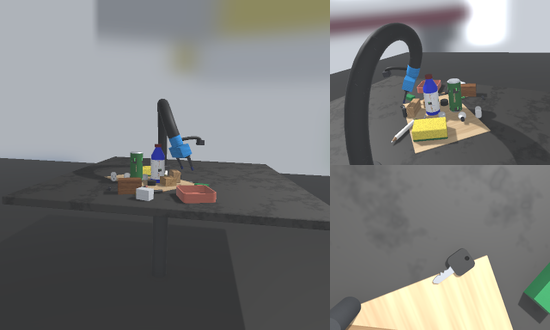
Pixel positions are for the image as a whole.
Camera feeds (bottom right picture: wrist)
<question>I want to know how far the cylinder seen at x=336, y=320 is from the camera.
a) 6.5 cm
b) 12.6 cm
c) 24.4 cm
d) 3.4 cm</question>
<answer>b)</answer>
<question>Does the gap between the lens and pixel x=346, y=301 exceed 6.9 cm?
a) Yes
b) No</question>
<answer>a)</answer>
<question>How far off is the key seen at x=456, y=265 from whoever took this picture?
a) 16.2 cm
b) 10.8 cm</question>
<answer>a)</answer>
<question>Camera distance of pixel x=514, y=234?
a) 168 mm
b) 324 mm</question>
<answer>a)</answer>
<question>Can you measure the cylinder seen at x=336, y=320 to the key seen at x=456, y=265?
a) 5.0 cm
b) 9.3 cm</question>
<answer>b)</answer>
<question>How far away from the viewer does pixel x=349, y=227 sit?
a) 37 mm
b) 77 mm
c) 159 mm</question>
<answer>c)</answer>
